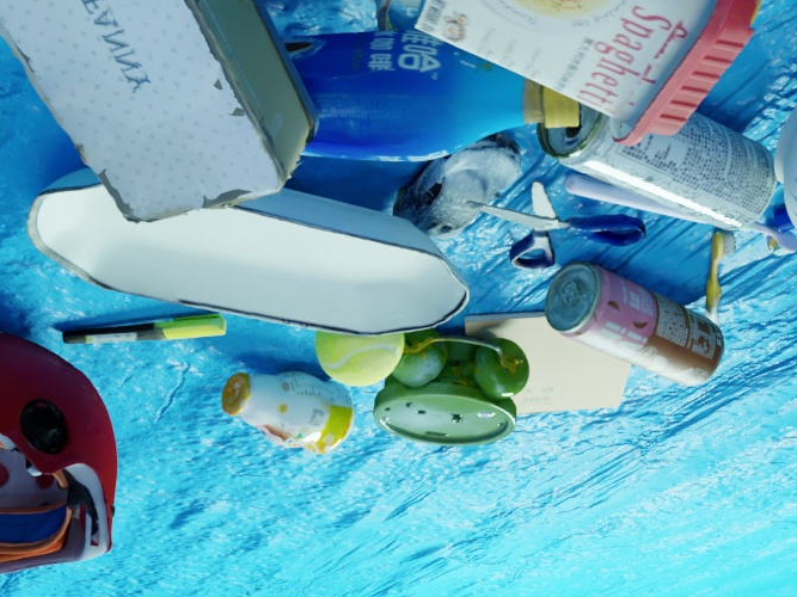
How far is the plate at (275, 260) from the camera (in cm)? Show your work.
Edge pixels: (27, 216), (467, 288)
Physical size across the view ≈ 27.8 cm
Apparent size = √((467 − 27)² + (288 − 216)²) = 446 px
Focal length ≈ 1100 px
Distance = focal length × physical size / apparent size = 1100 × 27.8 / 446 = 68.6 cm
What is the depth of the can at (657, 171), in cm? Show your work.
Edge pixels: (539, 127), (761, 218)
Physical size across the view ≈ 13.9 cm
Apparent size = √((761 − 539)² + (218 − 127)²) = 240 px
Distance = focal length × physical size / apparent size = 1100 × 13.9 / 240 = 63.7 cm
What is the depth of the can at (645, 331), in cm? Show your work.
Edge pixels: (549, 287), (720, 358)
Physical size across the view ≈ 14.0 cm
Apparent size = √((720 − 549)² + (358 − 287)²) = 185 px
Distance = focal length × physical size / apparent size = 1100 × 14.0 / 185 = 83.2 cm
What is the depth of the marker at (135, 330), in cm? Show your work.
Edge pixels: (62, 336), (226, 323)
Physical size across the view ≈ 12.2 cm
Apparent size = √((226 − 62)² + (336 − 323)²) = 165 px
Distance = focal length × physical size / apparent size = 1100 × 12.2 / 165 = 81.3 cm
